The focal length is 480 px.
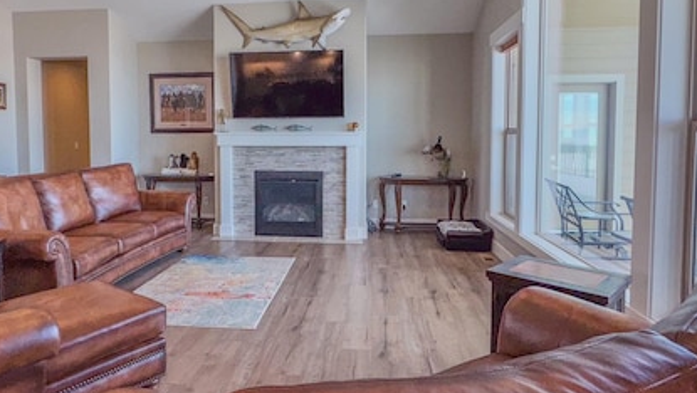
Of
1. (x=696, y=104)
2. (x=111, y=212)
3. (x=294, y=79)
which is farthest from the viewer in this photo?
(x=294, y=79)

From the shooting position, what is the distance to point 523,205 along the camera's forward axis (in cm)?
438

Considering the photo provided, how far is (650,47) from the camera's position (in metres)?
2.40

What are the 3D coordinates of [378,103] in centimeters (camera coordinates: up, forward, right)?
(121, 621, 37)

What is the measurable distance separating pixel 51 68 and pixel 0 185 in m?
3.86

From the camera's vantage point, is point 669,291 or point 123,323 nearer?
point 123,323

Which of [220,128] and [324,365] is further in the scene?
[220,128]

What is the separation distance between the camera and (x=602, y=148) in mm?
4856

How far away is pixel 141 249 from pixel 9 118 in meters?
3.28

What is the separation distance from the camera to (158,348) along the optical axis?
2185 millimetres

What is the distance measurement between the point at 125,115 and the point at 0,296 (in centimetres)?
376

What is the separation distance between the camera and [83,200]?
13.2 feet

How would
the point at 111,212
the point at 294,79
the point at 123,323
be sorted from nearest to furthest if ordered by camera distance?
the point at 123,323, the point at 111,212, the point at 294,79

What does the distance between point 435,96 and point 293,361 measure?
4.38 metres

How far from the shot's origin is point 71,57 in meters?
5.61

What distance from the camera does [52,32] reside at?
5508mm

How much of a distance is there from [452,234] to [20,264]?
378 centimetres

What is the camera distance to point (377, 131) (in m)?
6.26

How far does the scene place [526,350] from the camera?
5.47 feet

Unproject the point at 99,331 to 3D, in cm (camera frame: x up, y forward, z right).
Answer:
(-53, 189, -98)

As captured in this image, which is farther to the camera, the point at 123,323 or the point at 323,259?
the point at 323,259

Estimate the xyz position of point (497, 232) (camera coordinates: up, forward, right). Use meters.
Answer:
(-0.35, 5.02, 1.48)

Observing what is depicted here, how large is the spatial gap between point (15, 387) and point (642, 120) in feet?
9.48
